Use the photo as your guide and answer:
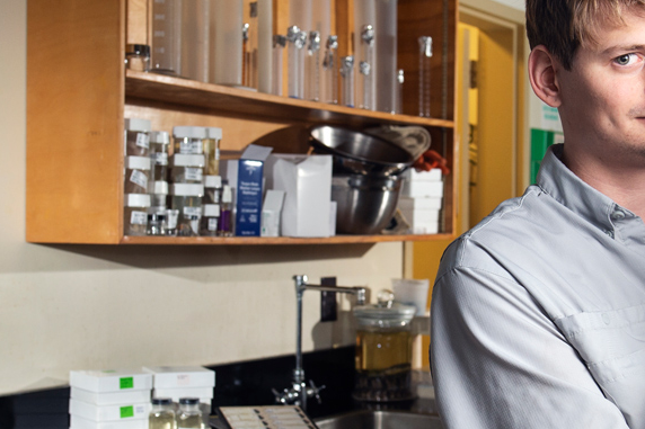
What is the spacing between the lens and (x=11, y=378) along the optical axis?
7.37 feet

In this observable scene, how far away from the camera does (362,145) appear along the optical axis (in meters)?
2.85

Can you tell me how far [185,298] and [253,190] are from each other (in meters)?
0.41

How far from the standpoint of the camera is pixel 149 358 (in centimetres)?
256

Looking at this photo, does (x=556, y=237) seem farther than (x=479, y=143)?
No

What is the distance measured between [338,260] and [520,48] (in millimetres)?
1593

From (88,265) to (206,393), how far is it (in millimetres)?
421

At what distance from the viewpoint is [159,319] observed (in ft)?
8.49

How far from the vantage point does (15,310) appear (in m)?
2.26

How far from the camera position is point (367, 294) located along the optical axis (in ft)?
9.62

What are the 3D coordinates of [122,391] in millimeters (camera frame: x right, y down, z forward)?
(-431, 384, 2210)

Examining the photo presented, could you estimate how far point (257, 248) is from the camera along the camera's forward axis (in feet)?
9.47

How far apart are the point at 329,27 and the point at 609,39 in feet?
5.85

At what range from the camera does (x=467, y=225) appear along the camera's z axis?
4255mm

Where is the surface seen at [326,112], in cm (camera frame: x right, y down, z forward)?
(1, -27, 266)

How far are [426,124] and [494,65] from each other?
58.8 inches

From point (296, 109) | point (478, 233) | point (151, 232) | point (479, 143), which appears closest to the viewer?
point (478, 233)

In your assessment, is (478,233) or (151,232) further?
(151,232)

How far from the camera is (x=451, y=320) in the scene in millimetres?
1025

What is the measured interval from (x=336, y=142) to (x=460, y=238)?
1.76 meters

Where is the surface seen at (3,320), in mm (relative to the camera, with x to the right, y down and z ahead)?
(-685, 231, 2237)

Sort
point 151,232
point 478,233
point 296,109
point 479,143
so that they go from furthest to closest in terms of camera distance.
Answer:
1. point 479,143
2. point 296,109
3. point 151,232
4. point 478,233

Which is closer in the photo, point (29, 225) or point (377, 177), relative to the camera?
point (29, 225)
